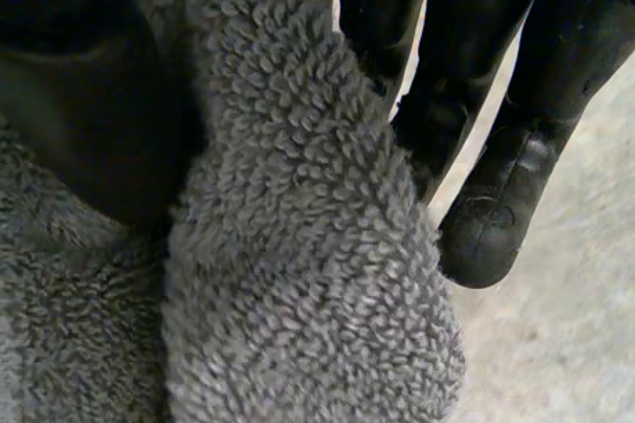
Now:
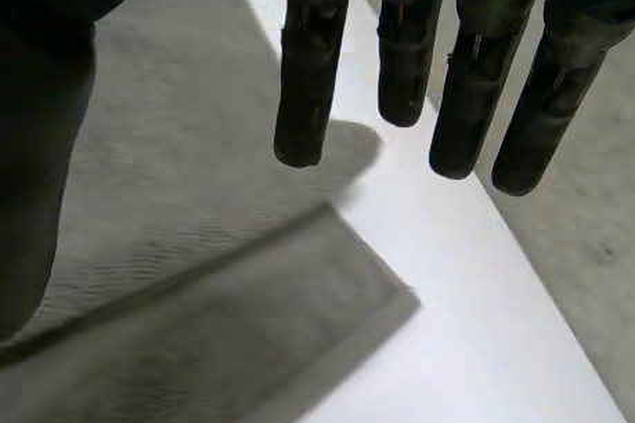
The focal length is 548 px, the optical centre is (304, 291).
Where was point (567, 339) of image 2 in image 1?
out of view
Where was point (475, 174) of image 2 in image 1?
hidden
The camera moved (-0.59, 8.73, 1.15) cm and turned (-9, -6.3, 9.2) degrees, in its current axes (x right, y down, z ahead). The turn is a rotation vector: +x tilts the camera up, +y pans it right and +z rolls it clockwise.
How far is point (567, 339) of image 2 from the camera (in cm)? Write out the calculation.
In image 1: out of view, so can't triangulate
Depth by eye ≈ 59.2 cm
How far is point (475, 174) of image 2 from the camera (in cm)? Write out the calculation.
In image 1: hidden, so can't triangulate
Depth by eye ≈ 65.5 cm
